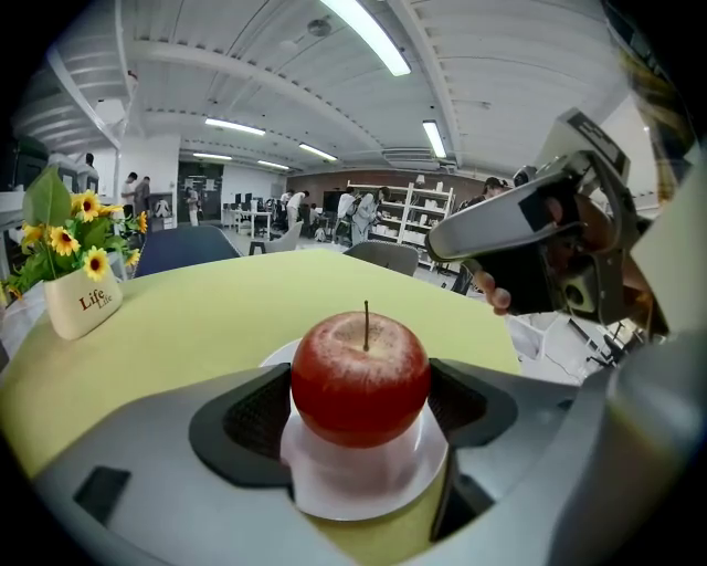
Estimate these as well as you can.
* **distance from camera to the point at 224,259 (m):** 0.5
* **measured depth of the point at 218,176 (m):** 4.4
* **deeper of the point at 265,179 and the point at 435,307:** point at 265,179
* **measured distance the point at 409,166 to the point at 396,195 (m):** 0.9
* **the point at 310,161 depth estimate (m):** 4.9
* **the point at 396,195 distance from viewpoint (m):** 4.2
